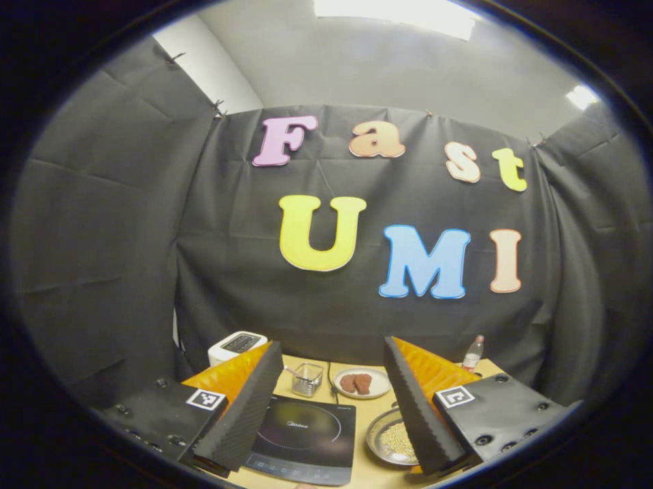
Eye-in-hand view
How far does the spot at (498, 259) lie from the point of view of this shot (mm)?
774 mm
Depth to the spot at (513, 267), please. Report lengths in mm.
752 mm
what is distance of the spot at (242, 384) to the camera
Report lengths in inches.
3.4 in
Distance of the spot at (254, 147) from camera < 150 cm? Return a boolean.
True
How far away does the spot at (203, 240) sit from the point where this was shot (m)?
0.913 m
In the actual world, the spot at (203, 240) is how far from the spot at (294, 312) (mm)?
570 mm
